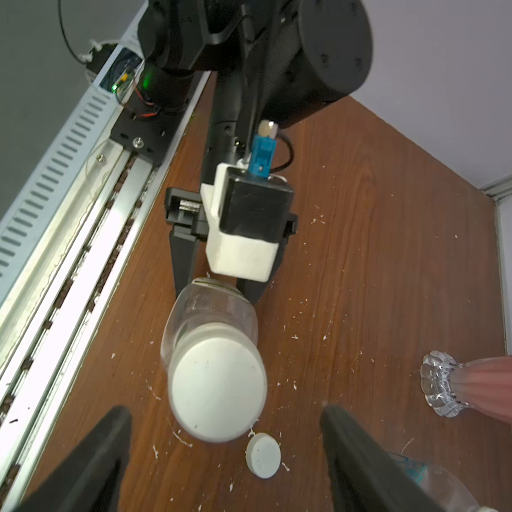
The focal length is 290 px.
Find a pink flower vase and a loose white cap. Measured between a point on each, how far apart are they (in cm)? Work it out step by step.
Pink flower vase: pixel (501, 382), depth ≈ 35.3 cm
Loose white cap: pixel (264, 455), depth ≈ 33.6 cm
Gap across the image ≈ 30.4 cm
Depth gap = 35.3 - 33.6 = 1.7 cm
Distance = √(gap across the image² + depth gap²) = √(30.4² + 1.7²) = 30.4 cm
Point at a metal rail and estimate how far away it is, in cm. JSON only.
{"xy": [57, 265], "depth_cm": 31.3}
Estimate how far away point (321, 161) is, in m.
0.52
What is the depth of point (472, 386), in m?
0.38
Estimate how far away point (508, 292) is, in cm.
59.5
